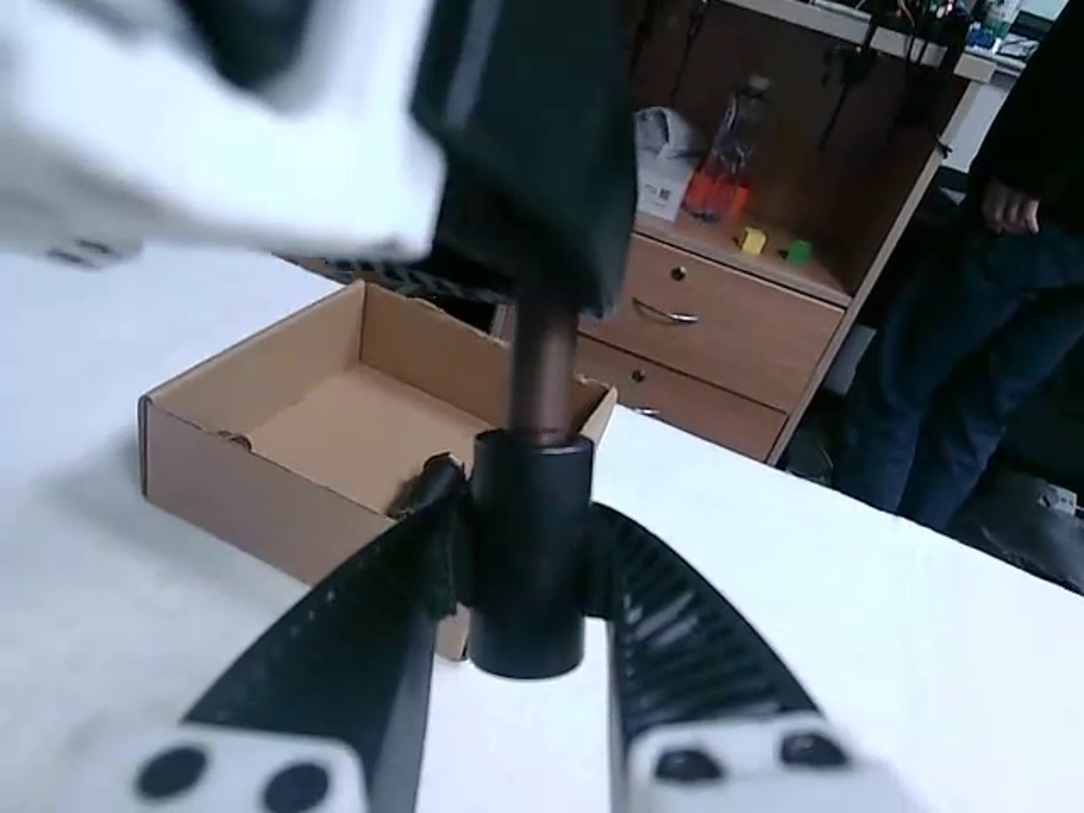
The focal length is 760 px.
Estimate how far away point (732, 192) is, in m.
1.347
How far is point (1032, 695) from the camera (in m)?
0.385
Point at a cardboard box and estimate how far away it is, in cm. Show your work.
Pixel: (283, 444)
Endpoints: (259, 334), (389, 505)
Size in pixels = √((389 − 259)² + (505 − 334)²) = 215 px
True size ≈ 10.1 cm
Distance = focal length × true size / size in pixels = 760 × 10.1 / 215 = 35.7 cm
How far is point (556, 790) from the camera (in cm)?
26.7
